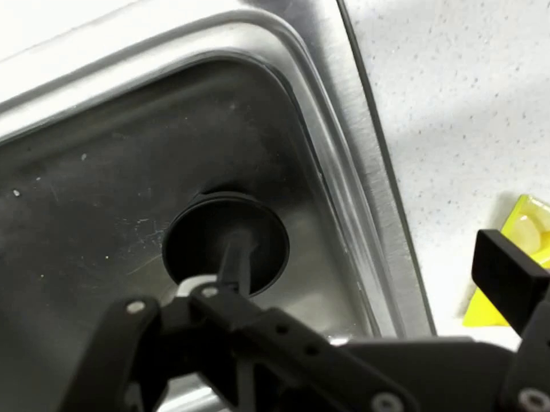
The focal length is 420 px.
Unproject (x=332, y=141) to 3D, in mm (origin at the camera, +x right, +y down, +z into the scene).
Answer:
(42, -47, 300)

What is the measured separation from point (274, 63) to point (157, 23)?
75 mm

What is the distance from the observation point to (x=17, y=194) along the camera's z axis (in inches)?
16.44

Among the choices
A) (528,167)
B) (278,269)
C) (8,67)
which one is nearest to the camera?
(8,67)

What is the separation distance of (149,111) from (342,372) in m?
0.367

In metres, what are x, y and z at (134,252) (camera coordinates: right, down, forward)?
(-0.156, 0.052, 0.469)

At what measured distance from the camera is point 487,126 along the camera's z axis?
0.312 meters

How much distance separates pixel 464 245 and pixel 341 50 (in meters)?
0.201

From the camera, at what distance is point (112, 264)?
1.546 feet

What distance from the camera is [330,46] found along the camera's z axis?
0.883 ft

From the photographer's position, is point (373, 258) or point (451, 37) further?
point (373, 258)

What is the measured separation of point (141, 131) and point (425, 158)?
10.31 inches

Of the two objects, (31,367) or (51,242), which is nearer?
(51,242)

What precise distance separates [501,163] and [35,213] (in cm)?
43.6

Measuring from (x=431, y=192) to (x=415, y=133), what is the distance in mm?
54

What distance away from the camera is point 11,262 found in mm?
446

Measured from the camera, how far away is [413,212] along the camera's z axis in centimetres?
33.7

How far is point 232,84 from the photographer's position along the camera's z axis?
1.285 ft

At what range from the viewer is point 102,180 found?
42.5 centimetres

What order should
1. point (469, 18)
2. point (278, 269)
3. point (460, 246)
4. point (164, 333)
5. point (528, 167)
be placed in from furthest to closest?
point (278, 269) > point (460, 246) > point (528, 167) > point (469, 18) > point (164, 333)

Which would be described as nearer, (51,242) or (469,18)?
(469,18)

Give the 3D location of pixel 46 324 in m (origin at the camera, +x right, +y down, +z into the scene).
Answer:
(-0.262, 0.136, 0.486)

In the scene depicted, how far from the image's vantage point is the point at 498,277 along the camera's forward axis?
14.1cm
